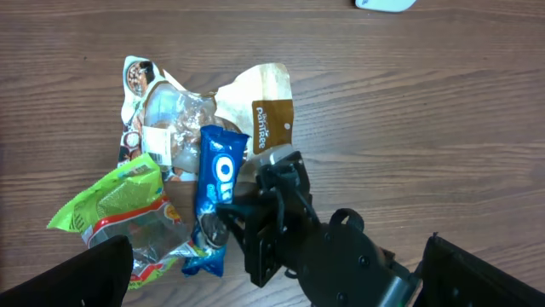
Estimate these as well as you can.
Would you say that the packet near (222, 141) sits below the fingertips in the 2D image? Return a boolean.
false
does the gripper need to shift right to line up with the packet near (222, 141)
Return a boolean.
false
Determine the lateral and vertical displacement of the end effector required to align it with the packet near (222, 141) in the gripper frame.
left 60 mm and down 58 mm
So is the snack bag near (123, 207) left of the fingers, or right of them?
left
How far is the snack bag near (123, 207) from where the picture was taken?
310 mm
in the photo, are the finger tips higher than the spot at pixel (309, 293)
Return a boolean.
true
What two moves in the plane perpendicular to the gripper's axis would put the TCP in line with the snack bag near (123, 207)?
left 169 mm and down 118 mm
